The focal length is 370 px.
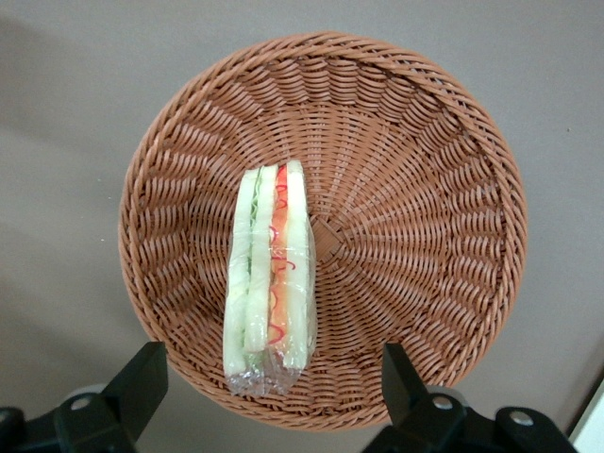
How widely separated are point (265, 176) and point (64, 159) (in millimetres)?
183

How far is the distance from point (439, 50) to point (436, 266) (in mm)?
172

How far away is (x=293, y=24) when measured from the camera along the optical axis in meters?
0.286

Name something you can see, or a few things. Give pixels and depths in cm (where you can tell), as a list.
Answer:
- basket (321, 241)
- sandwich (269, 283): 21.9 cm

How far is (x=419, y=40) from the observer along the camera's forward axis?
286mm

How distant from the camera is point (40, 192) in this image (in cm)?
31.6

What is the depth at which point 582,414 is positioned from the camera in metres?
0.339

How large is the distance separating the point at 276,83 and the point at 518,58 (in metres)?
0.193

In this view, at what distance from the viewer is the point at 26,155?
31.0 cm

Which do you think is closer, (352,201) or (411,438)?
(411,438)

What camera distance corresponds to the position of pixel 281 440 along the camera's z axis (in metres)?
0.355

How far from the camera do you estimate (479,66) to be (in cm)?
28.8

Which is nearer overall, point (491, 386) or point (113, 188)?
point (113, 188)

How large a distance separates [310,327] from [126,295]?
0.656 ft

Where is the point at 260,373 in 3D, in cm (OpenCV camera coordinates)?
(-2.5, 7.9, 20.3)

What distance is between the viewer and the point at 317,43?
0.240 meters

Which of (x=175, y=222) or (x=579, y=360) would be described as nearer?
(x=175, y=222)

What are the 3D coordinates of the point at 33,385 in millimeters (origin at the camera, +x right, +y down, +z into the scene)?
(-261, 149, 351)
